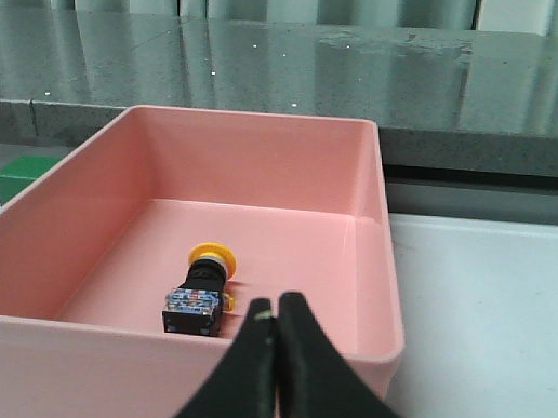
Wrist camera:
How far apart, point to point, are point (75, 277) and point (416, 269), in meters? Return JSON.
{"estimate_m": 0.279}
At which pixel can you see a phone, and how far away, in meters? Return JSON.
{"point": null, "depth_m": null}
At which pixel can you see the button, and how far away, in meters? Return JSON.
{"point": [199, 292], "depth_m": 0.357}
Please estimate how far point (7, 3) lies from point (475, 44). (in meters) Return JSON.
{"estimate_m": 0.955}
